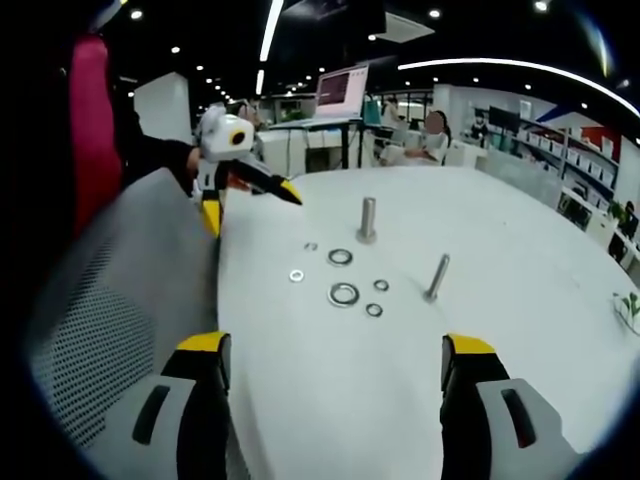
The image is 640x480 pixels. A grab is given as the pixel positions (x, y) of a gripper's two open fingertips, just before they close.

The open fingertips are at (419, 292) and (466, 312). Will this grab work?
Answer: No

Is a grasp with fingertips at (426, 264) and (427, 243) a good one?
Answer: No

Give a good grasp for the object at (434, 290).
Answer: [[417, 271], [458, 283]]

